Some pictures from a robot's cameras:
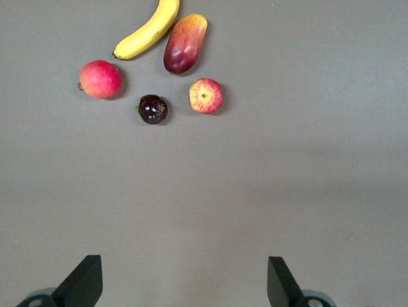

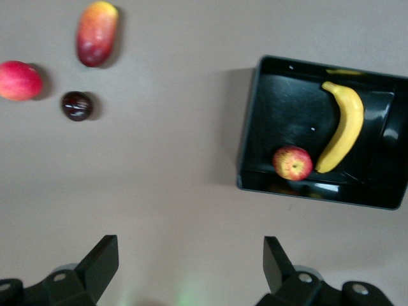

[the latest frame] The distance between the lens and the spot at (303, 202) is 58.2cm.
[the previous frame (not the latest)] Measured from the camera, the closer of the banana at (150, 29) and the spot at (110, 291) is the banana at (150, 29).
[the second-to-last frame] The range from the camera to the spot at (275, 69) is 59.1cm.
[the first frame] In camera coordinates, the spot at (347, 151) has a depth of 60.5cm.
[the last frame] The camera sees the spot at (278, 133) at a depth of 53.8cm.
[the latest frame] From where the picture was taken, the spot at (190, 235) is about 60.9cm away.
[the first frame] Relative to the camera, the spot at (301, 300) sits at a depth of 10.6cm.
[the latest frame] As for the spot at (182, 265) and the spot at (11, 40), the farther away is the spot at (182, 265).
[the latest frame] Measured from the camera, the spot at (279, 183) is 51.9cm away.
